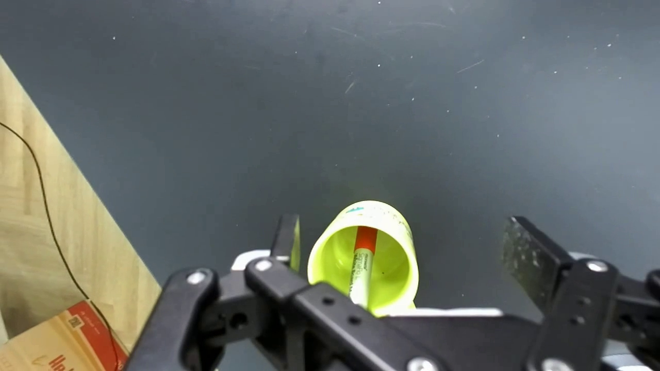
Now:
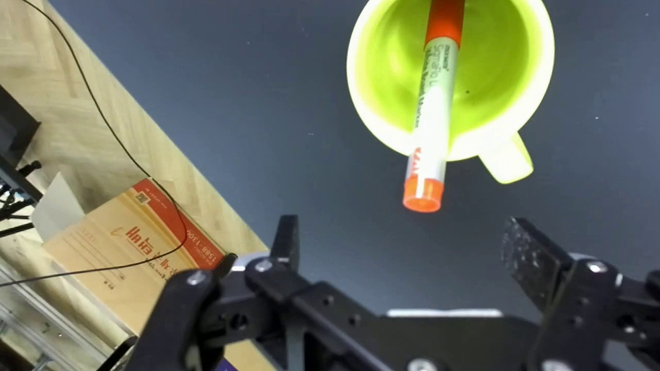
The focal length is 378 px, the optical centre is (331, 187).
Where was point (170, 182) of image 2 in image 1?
[110, 306]
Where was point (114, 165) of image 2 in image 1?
[51, 284]
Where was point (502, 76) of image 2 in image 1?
[402, 266]
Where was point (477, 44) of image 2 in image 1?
[388, 243]
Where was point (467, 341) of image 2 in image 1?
on the gripper
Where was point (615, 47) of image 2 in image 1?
[467, 252]
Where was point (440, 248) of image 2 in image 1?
out of view
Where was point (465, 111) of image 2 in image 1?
[382, 286]
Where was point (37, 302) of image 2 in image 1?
out of view
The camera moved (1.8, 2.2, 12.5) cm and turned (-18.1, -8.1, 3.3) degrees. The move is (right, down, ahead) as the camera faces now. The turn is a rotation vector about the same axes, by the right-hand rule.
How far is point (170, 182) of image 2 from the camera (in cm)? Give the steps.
Match in image 1: (110, 306)
Lens distortion: small
Corrected for the turn = (110, 306) rotated by (18.1, 8.1, -3.3) degrees = (188, 189)
Shift in x = 188 - 170 = 18 px
Pixels from centre = 188 - 331 = -143 px
Depth = (focal length * move right - pixels from centre * move ahead) / shift = (378 * 1.8 - (-143) * 12.5) / 18 = (680.4 - (-1787.5)) / 18 = 2467.9 / 18 = 137.1 cm
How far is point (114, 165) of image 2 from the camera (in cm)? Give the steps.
Match in image 1: (51, 284)
Lens distortion: small
Corrected for the turn = (51, 284) rotated by (18.1, 8.1, -3.3) degrees = (136, 172)
Shift in x = 136 - 114 = 22 px
Pixels from centre = 136 - 331 = -195 px
Depth = (focal length * move right - pixels from centre * move ahead) / shift = (378 * 1.8 - (-195) * 12.5) / 22 = (680.4 - (-2437.5)) / 22 = 3117.9 / 22 = 141.7 cm
